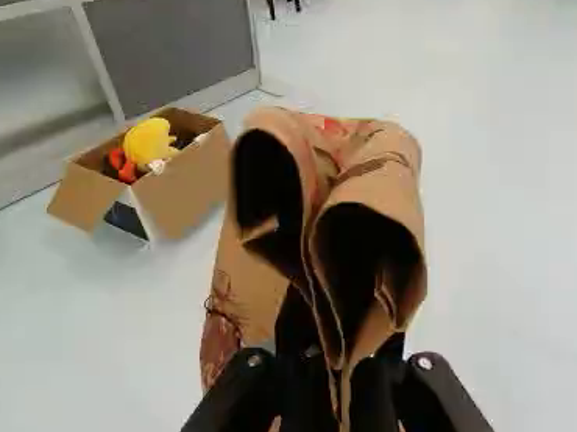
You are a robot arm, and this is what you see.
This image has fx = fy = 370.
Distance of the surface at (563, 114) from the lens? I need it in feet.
It's 6.4 ft away.
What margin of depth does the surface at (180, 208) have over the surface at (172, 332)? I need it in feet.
Something like 0.7 ft.
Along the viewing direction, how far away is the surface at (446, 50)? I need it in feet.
It's roughly 9.3 ft from the lens.
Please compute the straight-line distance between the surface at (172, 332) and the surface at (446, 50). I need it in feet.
Somewhere around 9.4 ft.
